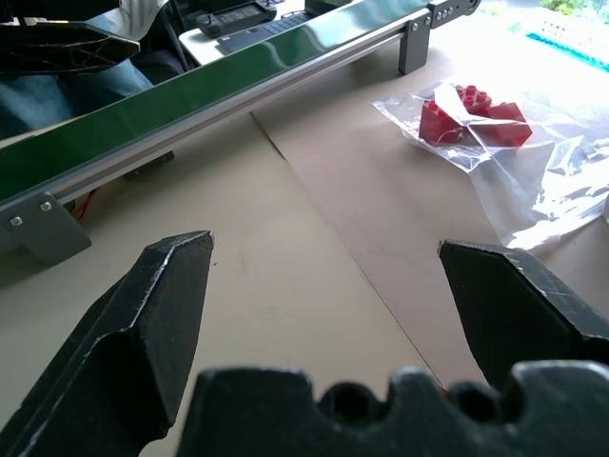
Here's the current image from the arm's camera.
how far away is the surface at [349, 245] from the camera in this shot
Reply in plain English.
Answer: Measured from the camera, the surface at [349, 245] is 28.6 cm away.
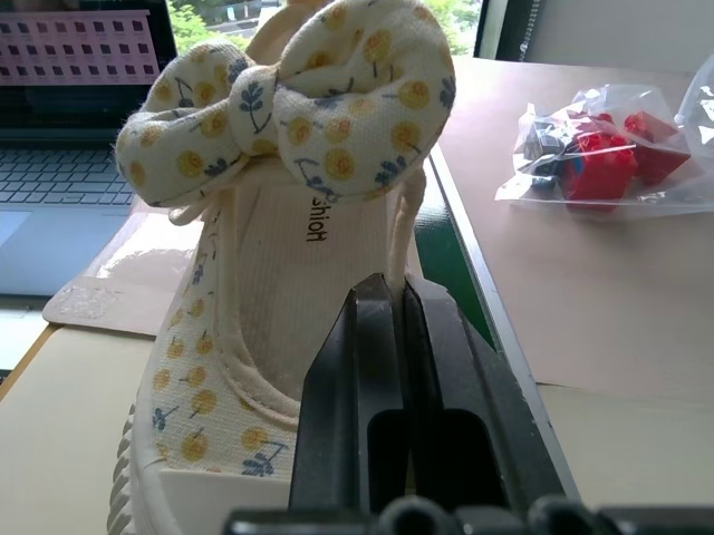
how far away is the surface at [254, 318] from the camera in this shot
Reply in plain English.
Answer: Measured from the camera, the surface at [254, 318] is 12.5 cm away.
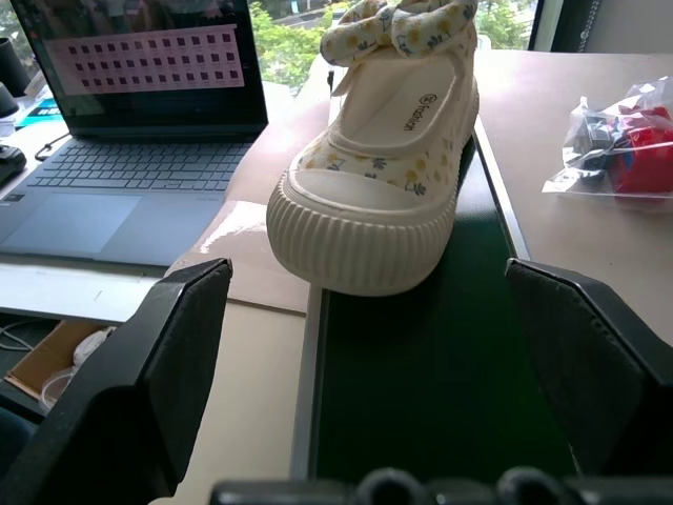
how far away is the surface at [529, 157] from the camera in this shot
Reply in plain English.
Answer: Measured from the camera, the surface at [529, 157] is 30.5 cm away.
